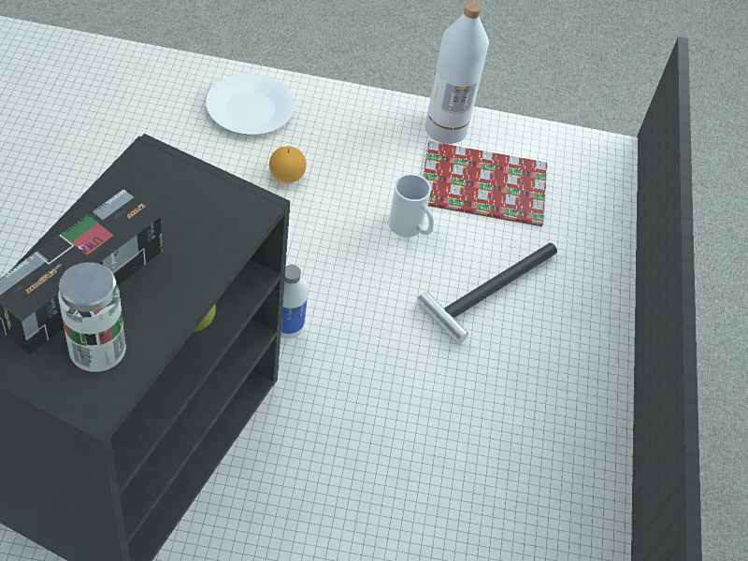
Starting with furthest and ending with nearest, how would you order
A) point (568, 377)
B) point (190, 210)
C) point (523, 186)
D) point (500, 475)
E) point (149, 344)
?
point (523, 186) > point (568, 377) > point (500, 475) > point (190, 210) > point (149, 344)

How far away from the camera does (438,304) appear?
196.5cm

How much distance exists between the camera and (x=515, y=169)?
2.21 meters

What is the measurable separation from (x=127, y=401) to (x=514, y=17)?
2600mm

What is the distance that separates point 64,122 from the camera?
217.2 centimetres

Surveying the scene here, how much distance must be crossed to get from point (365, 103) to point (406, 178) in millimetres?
313

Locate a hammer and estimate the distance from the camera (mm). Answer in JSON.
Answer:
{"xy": [480, 293], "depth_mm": 1992}

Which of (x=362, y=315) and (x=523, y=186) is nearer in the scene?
(x=362, y=315)

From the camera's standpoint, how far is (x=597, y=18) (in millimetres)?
3626

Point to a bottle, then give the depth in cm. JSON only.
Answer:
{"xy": [457, 77], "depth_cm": 210.9}

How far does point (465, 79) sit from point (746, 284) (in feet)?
4.17

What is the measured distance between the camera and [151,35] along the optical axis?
3343 mm

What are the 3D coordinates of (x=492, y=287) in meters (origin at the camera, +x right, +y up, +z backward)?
(0.213, -0.013, -2.004)

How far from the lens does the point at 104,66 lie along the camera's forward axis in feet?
7.47

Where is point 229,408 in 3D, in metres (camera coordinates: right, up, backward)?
(-0.234, -0.207, -1.805)

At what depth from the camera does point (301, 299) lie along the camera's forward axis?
1.84 meters

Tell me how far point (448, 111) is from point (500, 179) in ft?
0.55

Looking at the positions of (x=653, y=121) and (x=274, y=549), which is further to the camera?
(x=653, y=121)

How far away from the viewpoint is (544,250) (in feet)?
6.79
